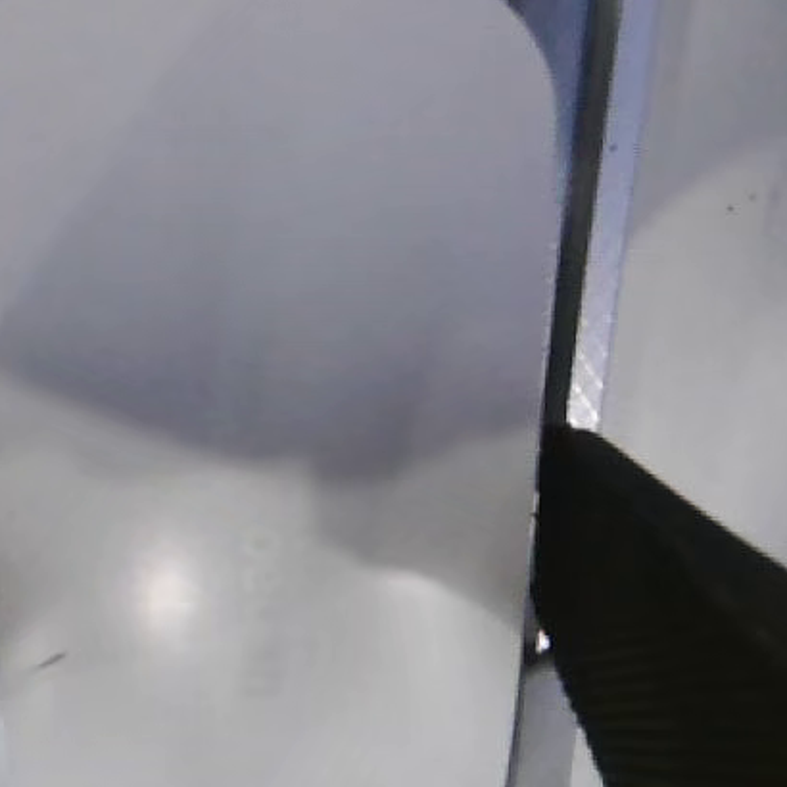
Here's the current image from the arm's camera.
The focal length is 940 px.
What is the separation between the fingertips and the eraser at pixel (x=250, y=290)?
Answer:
3.2 centimeters.
